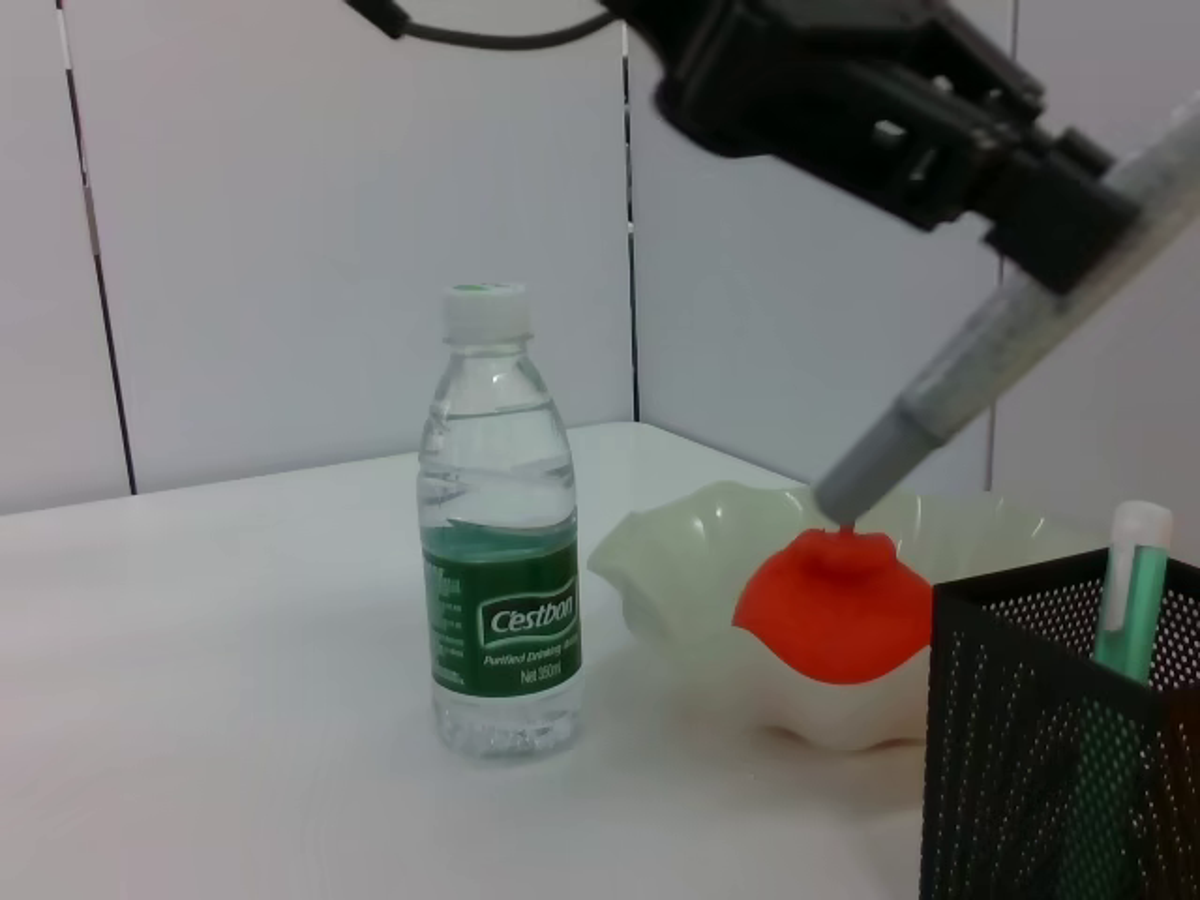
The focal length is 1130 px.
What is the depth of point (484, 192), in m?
0.862
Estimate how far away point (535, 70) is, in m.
0.855
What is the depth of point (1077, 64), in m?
0.530
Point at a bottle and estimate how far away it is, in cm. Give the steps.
Position in the image: (497, 473)
Edges: (489, 286), (506, 755)
Size in pixels = √((506 - 489)² + (755 - 286)²) = 469 px
Physical size ≈ 17.5 cm
Depth = focal length · physical size / size in pixels = 1130 · 17.5 / 469 = 42.2 cm
